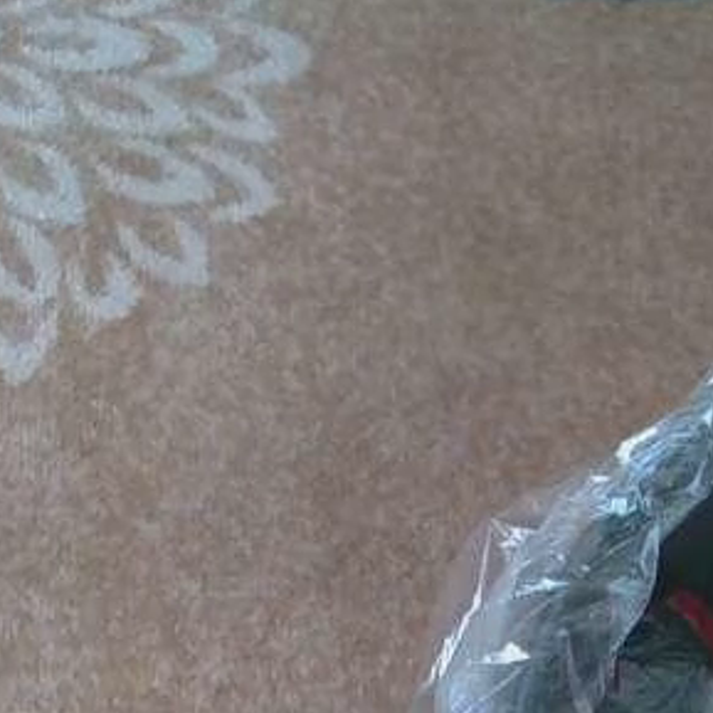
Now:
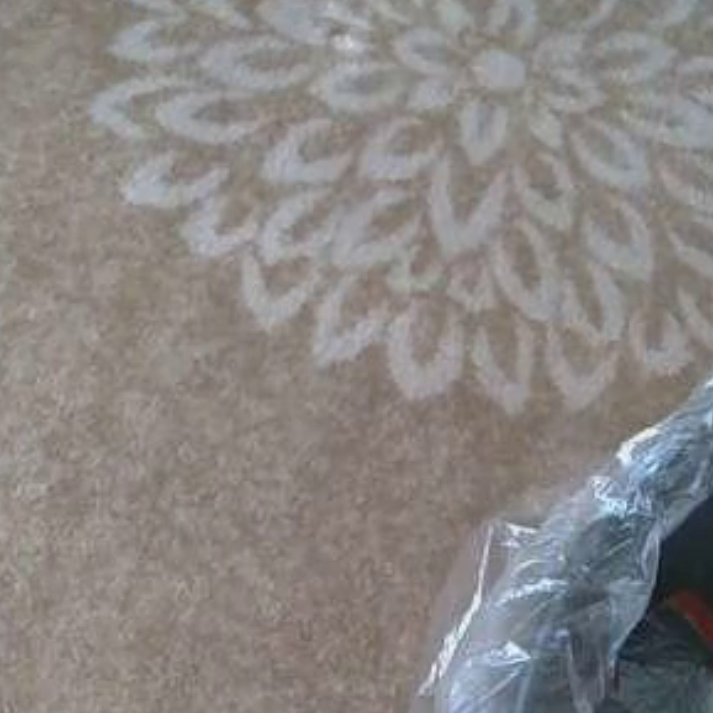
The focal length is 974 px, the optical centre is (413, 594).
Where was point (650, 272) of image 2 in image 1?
[81, 214]
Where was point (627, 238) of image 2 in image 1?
[50, 182]
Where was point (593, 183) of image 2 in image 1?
[0, 133]
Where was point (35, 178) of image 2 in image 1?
out of view
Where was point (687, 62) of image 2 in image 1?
out of view
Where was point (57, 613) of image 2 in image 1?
out of view
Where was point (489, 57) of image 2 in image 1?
out of view
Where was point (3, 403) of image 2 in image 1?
out of view
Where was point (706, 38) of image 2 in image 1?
out of view
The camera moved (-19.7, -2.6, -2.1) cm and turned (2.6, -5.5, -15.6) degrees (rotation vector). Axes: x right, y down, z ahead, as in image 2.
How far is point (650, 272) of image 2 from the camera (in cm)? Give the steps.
Match in image 1: (81, 214)
Lens distortion: small
Without the rotation = (81, 214) rotated by (-2.6, 5.5, 15.6) degrees = (289, 212)
Disparity in x = 289 - 650 = -361 px
Pixels from centre = 289 - 413 = -124 px
Depth = (focal length * move right - pixels from centre * move ahead) / disparity = (974 * (-19.7) - (-124) * (-2.1)) / (-361) = (-19187.8 - 260.4) / (-361) = -19448.2 / (-361) = 53.9 cm
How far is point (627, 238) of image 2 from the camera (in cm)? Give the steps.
Match in image 1: (50, 182)
Lens distortion: small
Without the rotation = (50, 182) rotated by (-2.6, 5.5, 15.6) degrees = (269, 176)
Disparity in x = 269 - 627 = -358 px
Pixels from centre = 269 - 413 = -144 px
Depth = (focal length * move right - pixels from centre * move ahead) / disparity = (974 * (-19.7) - (-144) * (-2.1)) / (-358) = (-19187.8 - 302.4) / (-358) = -19490.2 / (-358) = 54.4 cm
